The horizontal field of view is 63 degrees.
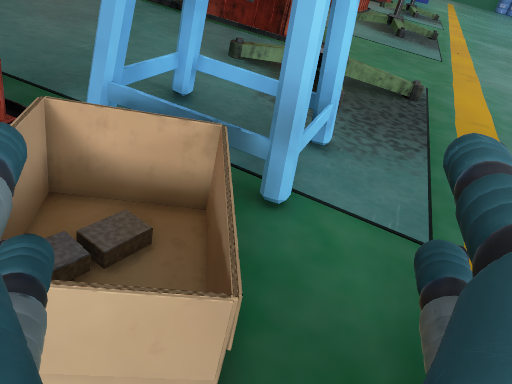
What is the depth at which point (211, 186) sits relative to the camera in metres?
0.56

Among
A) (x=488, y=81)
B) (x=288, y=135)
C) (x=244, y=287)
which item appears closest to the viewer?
(x=244, y=287)

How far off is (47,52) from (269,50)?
0.65m

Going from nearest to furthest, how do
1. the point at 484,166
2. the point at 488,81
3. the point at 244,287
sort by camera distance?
the point at 484,166
the point at 244,287
the point at 488,81

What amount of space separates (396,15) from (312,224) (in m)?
2.74

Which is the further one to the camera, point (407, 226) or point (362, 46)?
point (362, 46)

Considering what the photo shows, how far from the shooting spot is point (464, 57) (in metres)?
2.56

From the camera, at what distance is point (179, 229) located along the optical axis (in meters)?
0.55

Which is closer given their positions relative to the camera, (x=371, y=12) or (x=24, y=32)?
(x=24, y=32)

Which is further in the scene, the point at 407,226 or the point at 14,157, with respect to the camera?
the point at 407,226

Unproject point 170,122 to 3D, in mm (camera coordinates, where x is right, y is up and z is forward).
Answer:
(-107, 87, 524)

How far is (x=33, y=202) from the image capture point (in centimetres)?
50.3

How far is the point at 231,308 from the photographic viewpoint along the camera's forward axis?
28.6 centimetres

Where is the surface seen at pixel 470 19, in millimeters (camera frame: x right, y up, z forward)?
(3103, 2495, 6077)

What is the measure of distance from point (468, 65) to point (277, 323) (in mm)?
2344

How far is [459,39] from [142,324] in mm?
3790

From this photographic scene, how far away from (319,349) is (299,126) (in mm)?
305

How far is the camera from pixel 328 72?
80.2 cm

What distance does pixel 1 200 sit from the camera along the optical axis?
0.09 meters

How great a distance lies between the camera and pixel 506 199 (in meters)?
0.08

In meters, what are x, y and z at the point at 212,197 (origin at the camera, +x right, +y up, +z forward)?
(-0.054, -0.007, 0.526)

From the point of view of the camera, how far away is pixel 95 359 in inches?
11.73

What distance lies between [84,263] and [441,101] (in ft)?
4.56
